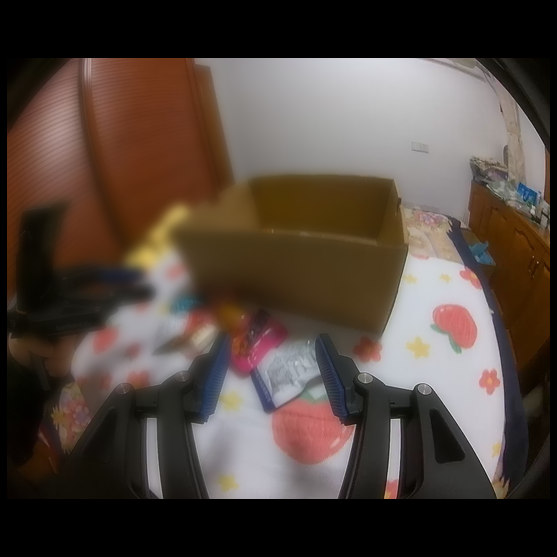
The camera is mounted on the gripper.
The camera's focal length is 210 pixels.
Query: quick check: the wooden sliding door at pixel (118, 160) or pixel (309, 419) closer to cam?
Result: pixel (309, 419)
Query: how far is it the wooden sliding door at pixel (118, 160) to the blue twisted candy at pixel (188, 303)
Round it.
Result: 82 centimetres
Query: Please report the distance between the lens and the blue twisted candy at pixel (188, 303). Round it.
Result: 30 centimetres
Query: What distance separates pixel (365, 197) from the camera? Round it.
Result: 33 centimetres
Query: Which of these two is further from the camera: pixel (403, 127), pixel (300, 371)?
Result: pixel (403, 127)
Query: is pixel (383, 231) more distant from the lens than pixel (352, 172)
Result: no
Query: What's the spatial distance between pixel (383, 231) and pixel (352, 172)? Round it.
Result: 174 centimetres
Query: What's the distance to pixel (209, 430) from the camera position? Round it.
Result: 17 centimetres
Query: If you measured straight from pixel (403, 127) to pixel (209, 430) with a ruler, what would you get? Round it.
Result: 216 centimetres
